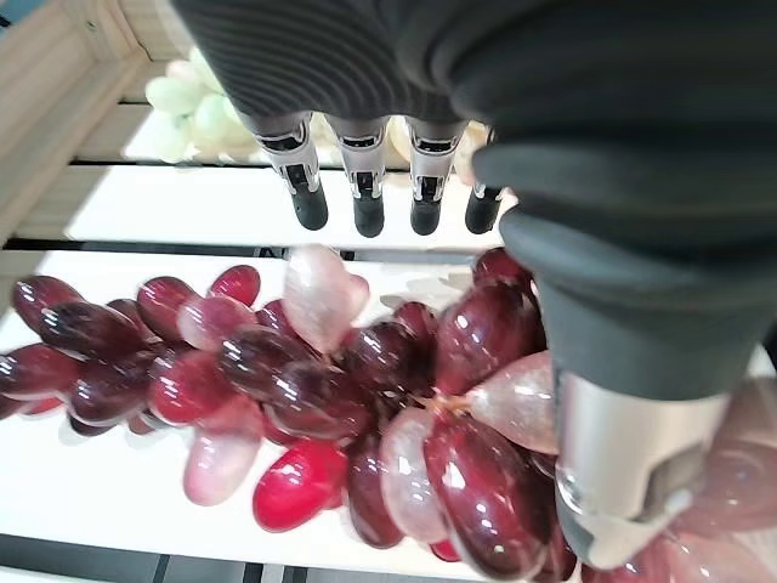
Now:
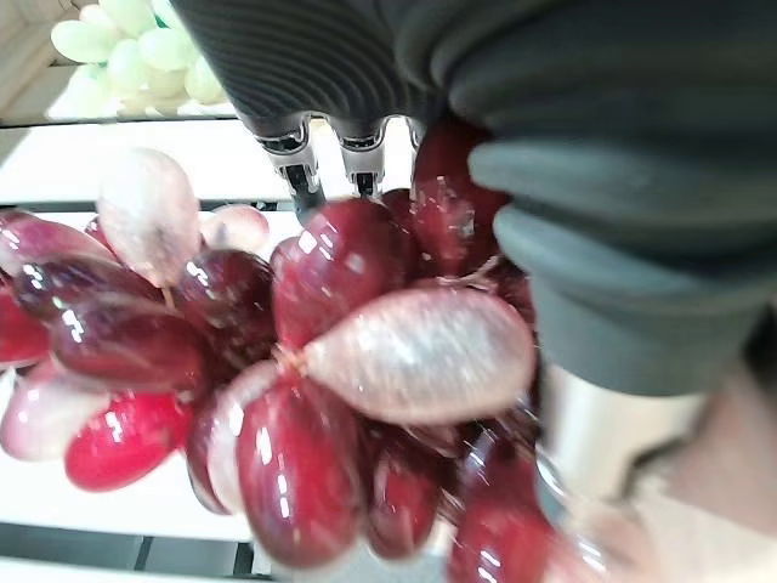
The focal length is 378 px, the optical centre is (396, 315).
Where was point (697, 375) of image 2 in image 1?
on the gripper
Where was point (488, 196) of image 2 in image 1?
hidden
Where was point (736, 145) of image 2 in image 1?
on the gripper
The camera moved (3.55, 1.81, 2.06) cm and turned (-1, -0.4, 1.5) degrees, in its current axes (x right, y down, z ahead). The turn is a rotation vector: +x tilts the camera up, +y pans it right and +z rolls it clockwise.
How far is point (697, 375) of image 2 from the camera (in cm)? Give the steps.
In image 1: it moves with the camera, so can't triangulate
Depth by eye ≈ 6.1 cm
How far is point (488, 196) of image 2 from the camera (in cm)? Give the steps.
In image 1: hidden, so can't triangulate
Depth by eye ≈ 8.0 cm
